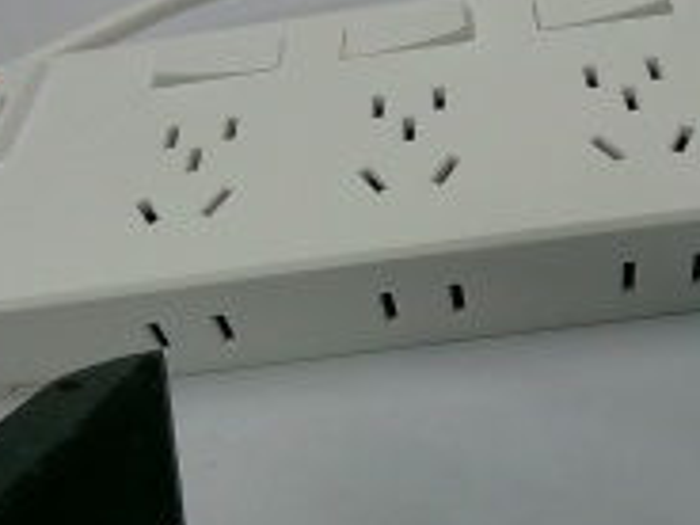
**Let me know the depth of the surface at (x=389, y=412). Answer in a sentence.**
It's 0.150 meters away.

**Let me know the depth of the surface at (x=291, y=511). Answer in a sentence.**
It's 0.140 meters away.

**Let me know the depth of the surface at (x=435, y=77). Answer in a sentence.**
It's 0.176 meters away.

